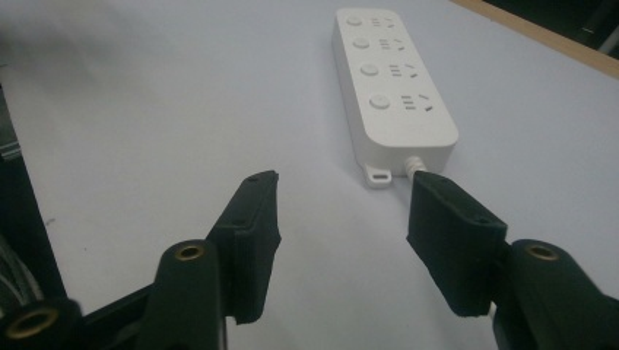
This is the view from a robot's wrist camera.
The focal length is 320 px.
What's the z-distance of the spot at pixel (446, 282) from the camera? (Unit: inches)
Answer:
approx. 3.2 inches
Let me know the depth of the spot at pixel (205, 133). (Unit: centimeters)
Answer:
approx. 24.8 centimeters
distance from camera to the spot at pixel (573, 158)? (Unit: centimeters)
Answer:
approx. 26.0 centimeters
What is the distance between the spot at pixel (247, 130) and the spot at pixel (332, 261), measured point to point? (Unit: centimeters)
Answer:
approx. 12.5 centimeters
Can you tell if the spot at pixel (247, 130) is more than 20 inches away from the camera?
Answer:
no
